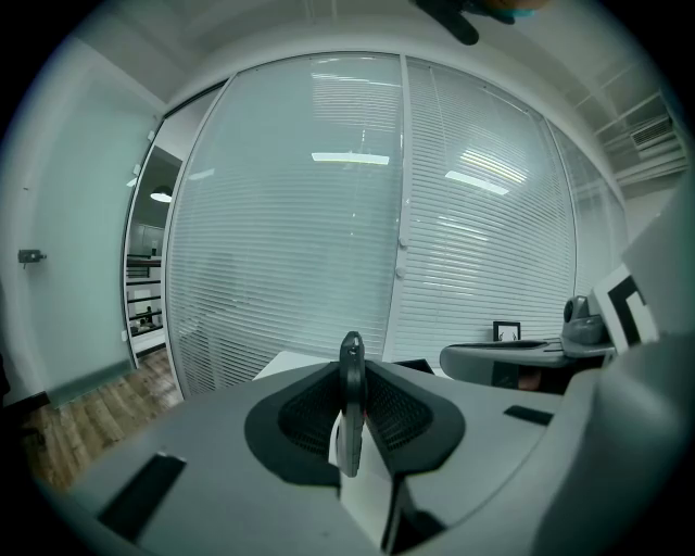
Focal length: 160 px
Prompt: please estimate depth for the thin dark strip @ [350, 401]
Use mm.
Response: 73 millimeters.

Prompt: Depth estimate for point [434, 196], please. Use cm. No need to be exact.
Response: 51 centimeters.

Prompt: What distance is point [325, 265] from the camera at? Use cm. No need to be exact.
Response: 55 centimeters.

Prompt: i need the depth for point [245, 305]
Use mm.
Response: 571 millimeters.

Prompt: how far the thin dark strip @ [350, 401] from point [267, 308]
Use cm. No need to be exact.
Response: 58 centimeters.

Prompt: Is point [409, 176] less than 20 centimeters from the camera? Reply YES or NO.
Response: NO.

